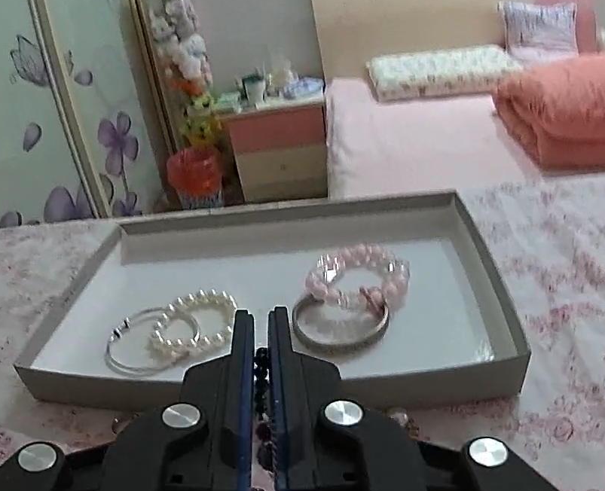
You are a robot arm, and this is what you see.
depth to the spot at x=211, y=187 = 210.5 centimetres
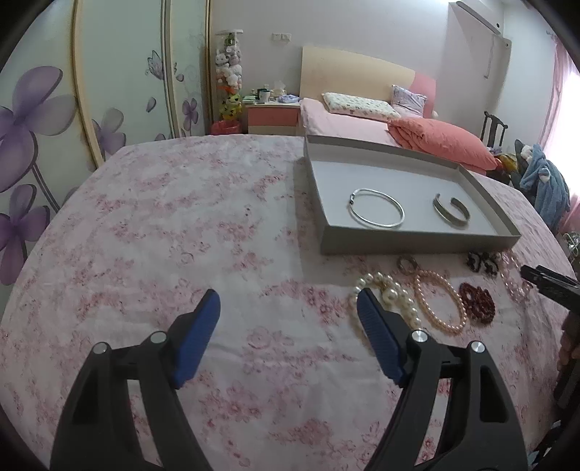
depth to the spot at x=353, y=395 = 11.5 centimetres
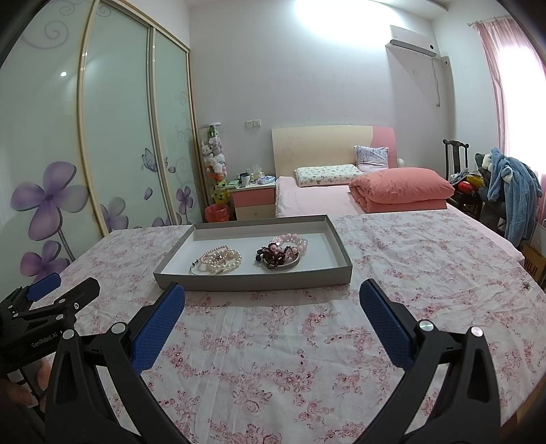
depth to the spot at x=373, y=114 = 207.1 centimetres
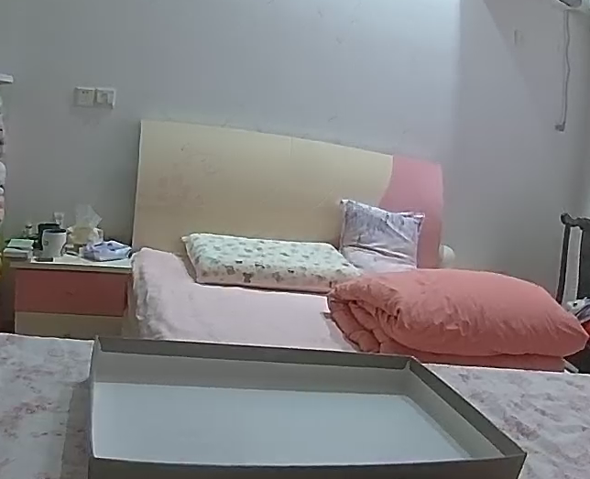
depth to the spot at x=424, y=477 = 35.8 centimetres
